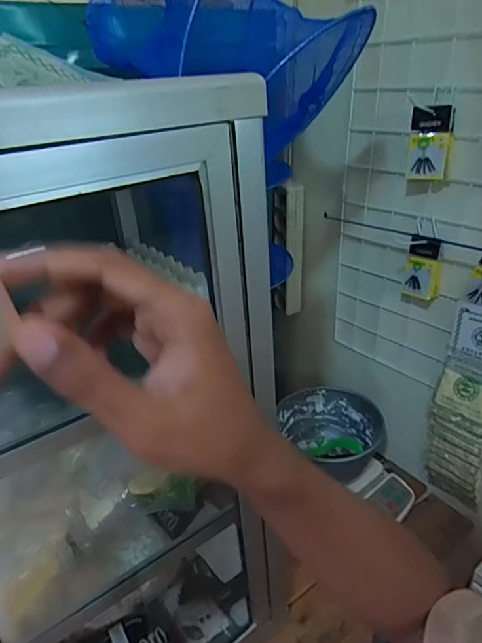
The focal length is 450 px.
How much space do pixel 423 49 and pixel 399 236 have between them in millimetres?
254

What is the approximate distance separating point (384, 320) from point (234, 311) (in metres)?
0.492

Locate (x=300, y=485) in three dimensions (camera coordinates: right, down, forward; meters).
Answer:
(0.031, 0.085, 0.232)

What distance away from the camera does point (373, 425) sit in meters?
0.833

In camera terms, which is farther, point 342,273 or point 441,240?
point 342,273

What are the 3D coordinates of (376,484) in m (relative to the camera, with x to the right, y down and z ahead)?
(0.244, 0.294, 0.809)

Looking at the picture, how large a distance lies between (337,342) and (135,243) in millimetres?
486

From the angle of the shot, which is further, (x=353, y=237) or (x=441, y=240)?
(x=353, y=237)

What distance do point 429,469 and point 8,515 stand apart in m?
0.686

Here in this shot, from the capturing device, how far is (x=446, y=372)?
712mm

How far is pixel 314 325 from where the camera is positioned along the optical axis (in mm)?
936

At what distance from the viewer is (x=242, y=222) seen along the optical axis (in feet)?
1.190

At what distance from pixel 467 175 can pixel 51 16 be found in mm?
552

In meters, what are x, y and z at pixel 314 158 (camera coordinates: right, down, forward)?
(0.131, -0.288, 0.795)

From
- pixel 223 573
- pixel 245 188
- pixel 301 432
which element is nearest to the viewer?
pixel 245 188

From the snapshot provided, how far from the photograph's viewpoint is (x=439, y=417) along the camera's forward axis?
73.3 centimetres

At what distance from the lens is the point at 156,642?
0.544 m

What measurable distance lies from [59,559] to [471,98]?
28.82 inches

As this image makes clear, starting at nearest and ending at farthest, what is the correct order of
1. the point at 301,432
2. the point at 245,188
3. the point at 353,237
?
the point at 245,188, the point at 353,237, the point at 301,432

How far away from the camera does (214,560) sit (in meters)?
0.617

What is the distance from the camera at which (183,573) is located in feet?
2.073

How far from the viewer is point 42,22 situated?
50.5cm

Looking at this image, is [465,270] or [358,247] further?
[358,247]
